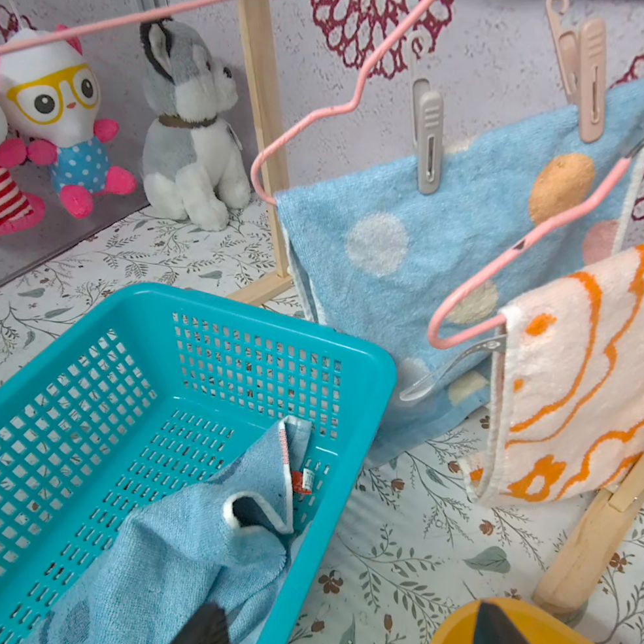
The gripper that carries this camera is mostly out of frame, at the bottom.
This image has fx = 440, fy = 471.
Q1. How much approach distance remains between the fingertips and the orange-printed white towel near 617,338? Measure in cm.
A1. about 15.8 cm

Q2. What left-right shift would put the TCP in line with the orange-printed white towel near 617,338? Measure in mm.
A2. 142 mm to the right

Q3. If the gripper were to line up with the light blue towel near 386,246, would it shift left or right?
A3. right

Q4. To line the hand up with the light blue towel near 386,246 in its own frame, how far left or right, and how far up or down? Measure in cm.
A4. 2.3 cm to the right / 3.1 cm up

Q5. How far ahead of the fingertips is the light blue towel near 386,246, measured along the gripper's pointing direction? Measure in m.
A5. about 0.245 m

